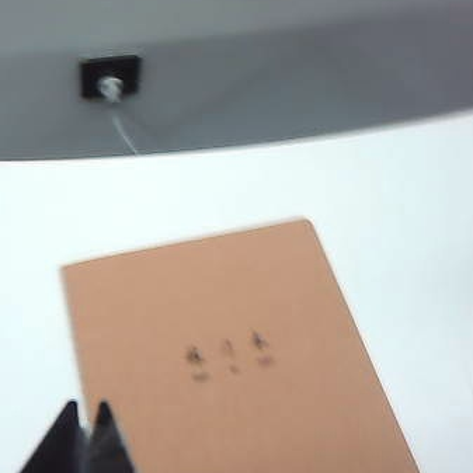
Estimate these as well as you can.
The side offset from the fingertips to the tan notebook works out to 5.4 cm right.
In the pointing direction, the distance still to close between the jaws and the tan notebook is 23.7 cm.
